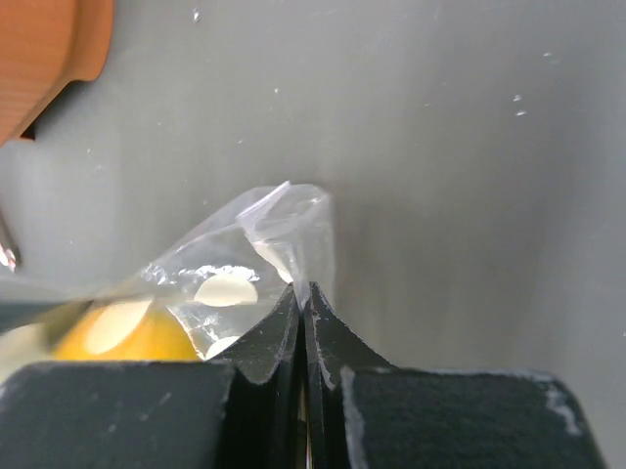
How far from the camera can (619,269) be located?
118 millimetres

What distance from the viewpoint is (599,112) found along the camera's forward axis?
0.12 metres

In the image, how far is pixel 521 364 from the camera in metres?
0.14

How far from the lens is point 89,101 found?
29.8cm

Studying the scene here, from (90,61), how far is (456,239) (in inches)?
10.96

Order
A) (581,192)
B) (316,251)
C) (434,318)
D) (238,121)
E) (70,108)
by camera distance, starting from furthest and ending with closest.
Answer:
(70,108), (238,121), (316,251), (434,318), (581,192)

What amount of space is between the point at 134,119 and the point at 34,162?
0.614ft

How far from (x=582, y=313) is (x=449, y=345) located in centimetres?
4.8

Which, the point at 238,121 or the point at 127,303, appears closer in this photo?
the point at 127,303

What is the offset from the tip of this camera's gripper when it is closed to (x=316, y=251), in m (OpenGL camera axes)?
(0.005, 0.014, -0.028)

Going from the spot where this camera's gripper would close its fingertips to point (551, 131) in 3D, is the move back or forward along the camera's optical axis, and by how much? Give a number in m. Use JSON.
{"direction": "back", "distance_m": 0.024}

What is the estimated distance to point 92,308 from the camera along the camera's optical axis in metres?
0.18

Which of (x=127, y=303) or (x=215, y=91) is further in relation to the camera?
(x=215, y=91)

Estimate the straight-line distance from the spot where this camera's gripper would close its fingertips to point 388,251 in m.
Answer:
0.04

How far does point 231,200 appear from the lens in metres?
0.22

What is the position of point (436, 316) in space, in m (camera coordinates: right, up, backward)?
(0.050, -0.032, -0.154)

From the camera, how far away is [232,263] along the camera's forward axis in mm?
186

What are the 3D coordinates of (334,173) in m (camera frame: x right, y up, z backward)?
(0.010, 0.029, -0.175)

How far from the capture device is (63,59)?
0.26 metres

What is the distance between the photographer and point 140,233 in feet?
0.91

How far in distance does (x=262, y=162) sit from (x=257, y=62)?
51 mm

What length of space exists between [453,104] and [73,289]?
1.185ft

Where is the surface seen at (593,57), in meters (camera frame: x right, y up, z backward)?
(0.086, 0.056, -0.116)

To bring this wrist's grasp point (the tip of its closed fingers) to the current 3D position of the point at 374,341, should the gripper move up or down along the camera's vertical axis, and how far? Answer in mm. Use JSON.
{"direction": "down", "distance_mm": 27}

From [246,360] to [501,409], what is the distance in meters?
0.06

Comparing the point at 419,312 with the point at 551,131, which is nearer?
the point at 551,131

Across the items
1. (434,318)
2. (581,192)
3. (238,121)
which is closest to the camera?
(581,192)
